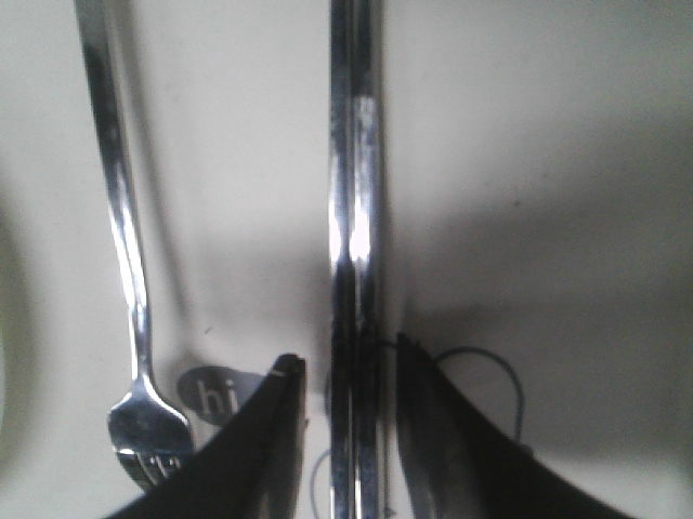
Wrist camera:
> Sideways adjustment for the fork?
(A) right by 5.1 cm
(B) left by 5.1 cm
B
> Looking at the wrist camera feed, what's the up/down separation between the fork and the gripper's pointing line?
Down by 1.8 cm
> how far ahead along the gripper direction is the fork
1.0 cm
